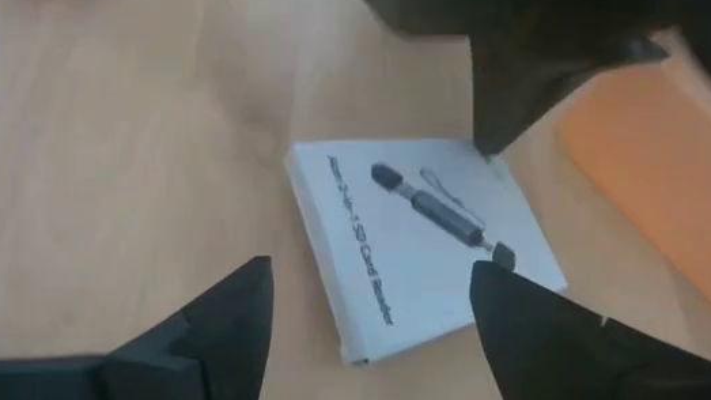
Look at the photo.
how much farther the spot at (669,180) is than the box near (423,242) (inches):
2.5
the spot at (658,162) z distance from camera (inches):
9.5
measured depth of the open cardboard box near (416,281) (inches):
No open cardboard box visible
sensor-to-spot at (601,261) distance (inches):
9.8
